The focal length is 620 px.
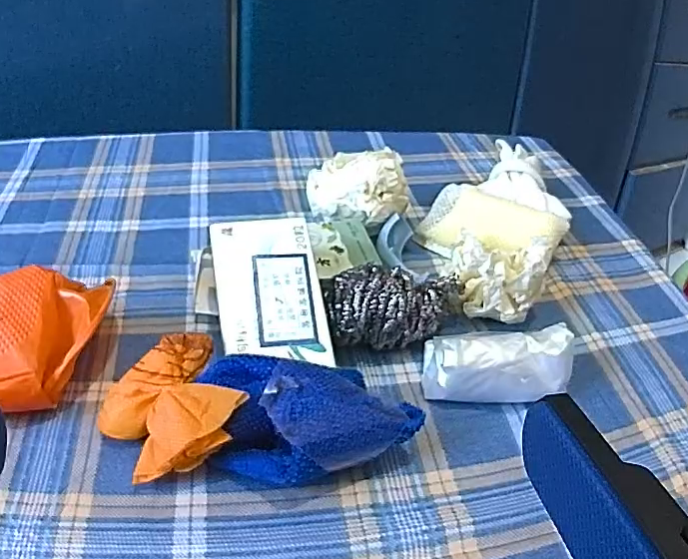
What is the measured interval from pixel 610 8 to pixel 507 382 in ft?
2.965

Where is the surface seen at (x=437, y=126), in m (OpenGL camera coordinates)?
(0.142, 0.223, -0.886)

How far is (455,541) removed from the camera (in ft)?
0.757

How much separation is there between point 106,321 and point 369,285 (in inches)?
5.73

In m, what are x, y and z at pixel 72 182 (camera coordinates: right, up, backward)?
(-0.212, 0.074, -0.444)

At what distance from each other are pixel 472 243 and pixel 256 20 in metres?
0.457

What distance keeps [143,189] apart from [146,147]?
0.075 m

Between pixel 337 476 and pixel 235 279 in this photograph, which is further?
pixel 235 279

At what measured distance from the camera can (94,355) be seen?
0.983 ft

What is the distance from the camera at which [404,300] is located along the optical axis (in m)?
0.300

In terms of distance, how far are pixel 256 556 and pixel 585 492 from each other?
0.539ft

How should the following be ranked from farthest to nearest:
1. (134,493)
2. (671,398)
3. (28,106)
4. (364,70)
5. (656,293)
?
(364,70) > (28,106) > (656,293) > (671,398) > (134,493)

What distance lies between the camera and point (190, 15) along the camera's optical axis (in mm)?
630

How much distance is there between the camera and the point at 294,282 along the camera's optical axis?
0.978ft

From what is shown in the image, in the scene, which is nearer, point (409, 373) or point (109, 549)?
point (109, 549)

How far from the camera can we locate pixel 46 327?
265 millimetres

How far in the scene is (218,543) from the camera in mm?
222

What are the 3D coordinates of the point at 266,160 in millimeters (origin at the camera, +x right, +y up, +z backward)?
(-63, 97, -494)

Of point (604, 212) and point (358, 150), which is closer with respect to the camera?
point (604, 212)

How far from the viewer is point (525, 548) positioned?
8.98 inches

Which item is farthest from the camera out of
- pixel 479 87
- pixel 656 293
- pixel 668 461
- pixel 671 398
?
pixel 479 87

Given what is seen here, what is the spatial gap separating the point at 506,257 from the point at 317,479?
0.153m

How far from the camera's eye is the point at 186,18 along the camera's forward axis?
0.629m
